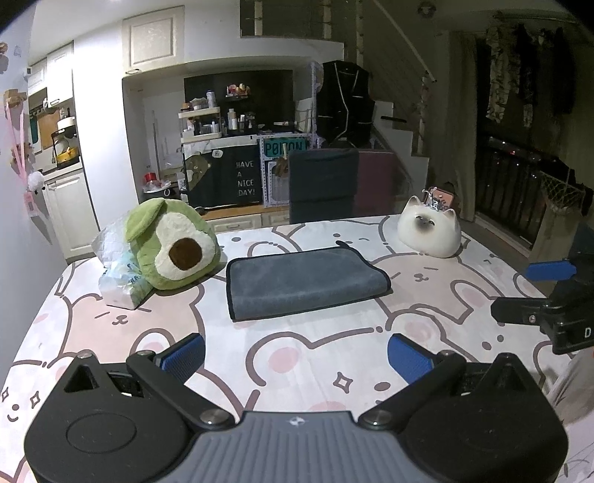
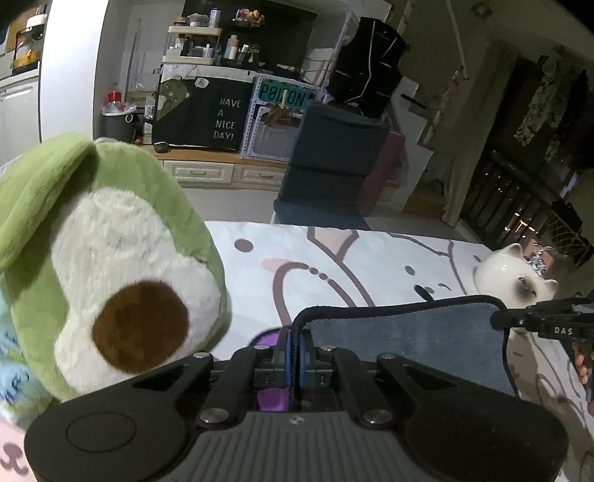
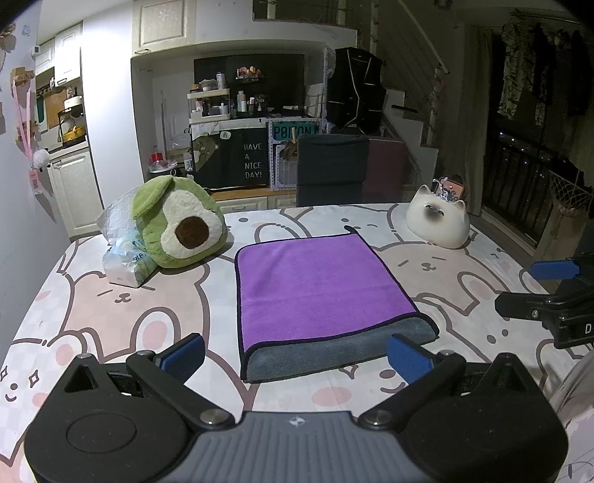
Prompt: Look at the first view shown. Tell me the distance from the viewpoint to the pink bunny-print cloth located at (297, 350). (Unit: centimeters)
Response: 41.3

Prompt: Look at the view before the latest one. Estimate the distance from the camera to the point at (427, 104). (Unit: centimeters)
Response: 174.6

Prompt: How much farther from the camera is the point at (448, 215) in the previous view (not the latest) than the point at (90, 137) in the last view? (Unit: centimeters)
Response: 114.5

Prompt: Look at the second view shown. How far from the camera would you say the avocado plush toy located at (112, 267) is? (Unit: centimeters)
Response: 13.9

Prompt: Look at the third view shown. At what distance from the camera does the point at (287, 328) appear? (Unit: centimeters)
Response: 41.3

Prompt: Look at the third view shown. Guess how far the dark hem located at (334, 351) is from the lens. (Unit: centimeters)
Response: 36.6

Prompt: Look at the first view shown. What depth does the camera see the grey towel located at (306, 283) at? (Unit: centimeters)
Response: 53.2

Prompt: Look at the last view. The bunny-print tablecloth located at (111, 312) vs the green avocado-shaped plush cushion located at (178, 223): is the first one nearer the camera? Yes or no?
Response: Yes.

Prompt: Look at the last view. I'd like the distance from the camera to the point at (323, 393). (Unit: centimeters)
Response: 32.8

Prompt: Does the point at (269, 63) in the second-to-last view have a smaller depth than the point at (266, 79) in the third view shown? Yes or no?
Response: Yes.

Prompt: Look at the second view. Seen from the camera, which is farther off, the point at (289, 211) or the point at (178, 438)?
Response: point at (289, 211)

